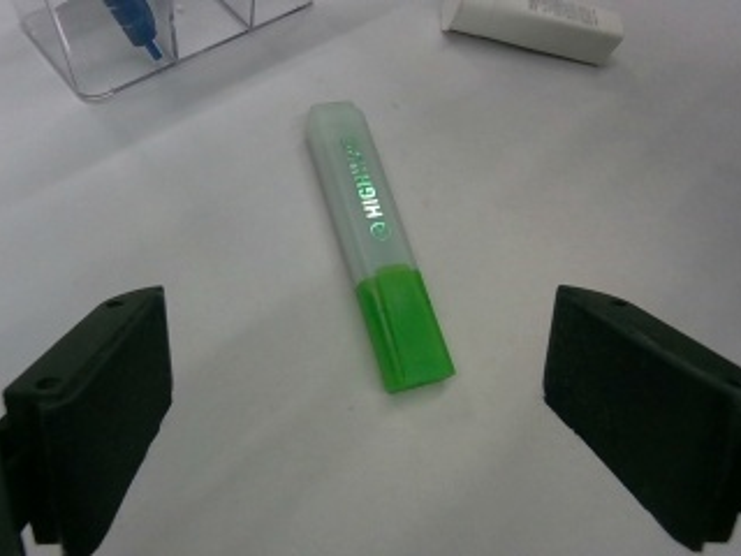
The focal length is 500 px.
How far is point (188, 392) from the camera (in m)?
0.166
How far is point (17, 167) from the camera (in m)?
0.190
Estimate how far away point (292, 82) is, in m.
0.231
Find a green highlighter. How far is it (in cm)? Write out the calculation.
Location: (378, 242)
Opposite edges: (342, 254), (404, 234)
Size in the image = √((404 - 342)² + (254 - 234)²) = 65 px
Actual size ≈ 2.4 cm
Depth = focal length · actual size / size in the image = 500 · 2.4 / 65 = 18.5 cm
